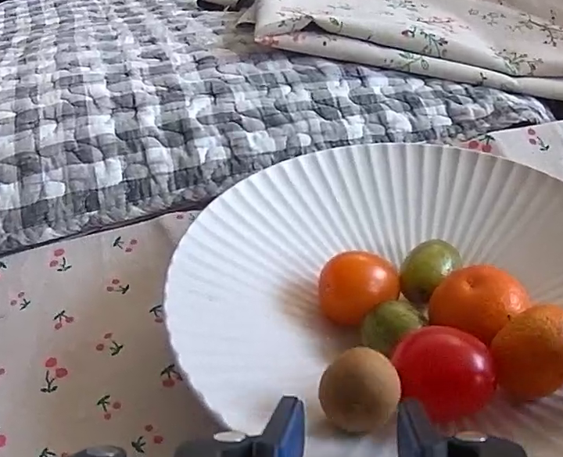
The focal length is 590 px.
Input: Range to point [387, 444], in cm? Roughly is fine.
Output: ~18cm
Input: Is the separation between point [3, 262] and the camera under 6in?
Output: no
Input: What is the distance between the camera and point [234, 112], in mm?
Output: ~362mm
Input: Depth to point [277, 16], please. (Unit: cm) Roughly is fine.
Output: ~42cm
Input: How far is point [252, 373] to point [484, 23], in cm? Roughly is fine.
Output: ~41cm
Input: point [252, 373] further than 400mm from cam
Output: no
